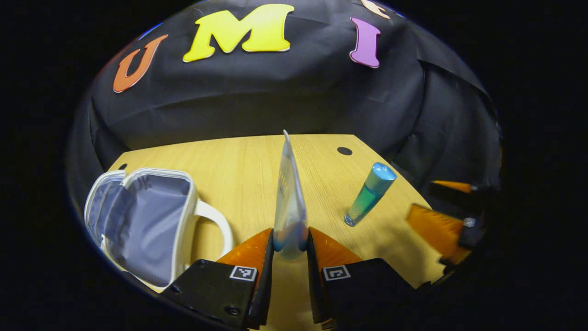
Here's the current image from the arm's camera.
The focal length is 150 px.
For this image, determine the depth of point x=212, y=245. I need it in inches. Somewhere near 7.4 in.
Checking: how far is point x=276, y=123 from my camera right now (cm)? It's about 50.1 cm away.
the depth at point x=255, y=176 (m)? Somewhere near 0.352 m.
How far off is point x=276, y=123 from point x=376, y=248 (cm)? 50.9 cm
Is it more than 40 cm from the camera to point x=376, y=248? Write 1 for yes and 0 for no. 0
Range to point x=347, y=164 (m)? About 0.435 m from the camera.
